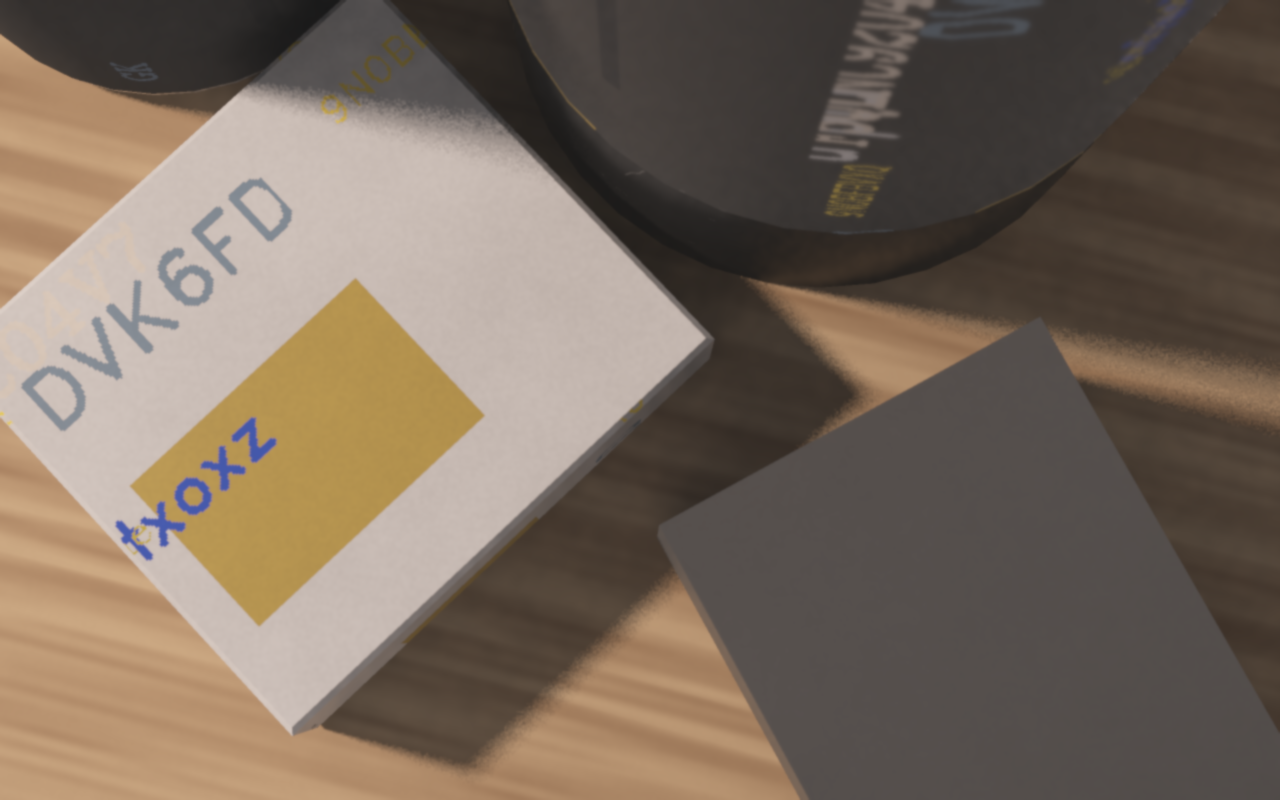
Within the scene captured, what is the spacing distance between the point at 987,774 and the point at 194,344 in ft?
0.37

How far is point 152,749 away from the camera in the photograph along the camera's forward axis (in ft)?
0.91

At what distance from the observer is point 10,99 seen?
286mm

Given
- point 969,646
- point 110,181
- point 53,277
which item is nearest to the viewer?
point 969,646

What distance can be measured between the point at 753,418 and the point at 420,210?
2.17 inches

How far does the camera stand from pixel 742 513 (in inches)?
9.52

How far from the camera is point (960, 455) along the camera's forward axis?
243 mm

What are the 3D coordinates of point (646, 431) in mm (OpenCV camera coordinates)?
(1, 4, 281)

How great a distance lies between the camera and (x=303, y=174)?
10.34 inches

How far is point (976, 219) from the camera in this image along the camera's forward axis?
0.824 feet

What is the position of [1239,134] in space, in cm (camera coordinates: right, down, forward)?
(8.4, -3.7, 28.5)

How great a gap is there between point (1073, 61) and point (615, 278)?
9.7 centimetres

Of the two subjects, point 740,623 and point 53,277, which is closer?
point 740,623

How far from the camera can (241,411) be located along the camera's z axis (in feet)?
0.85

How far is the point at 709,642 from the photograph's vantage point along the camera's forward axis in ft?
0.91

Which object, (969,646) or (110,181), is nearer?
(969,646)

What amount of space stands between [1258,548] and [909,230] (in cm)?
7.5

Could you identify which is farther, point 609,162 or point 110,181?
point 110,181

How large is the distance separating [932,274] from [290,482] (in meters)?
0.09

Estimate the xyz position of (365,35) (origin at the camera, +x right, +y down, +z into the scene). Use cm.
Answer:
(-3.6, -4.8, 26.5)

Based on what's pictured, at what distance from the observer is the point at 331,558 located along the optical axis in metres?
0.26

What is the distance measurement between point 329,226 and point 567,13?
69 millimetres

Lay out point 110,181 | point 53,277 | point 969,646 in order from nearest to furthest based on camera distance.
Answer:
point 969,646, point 53,277, point 110,181
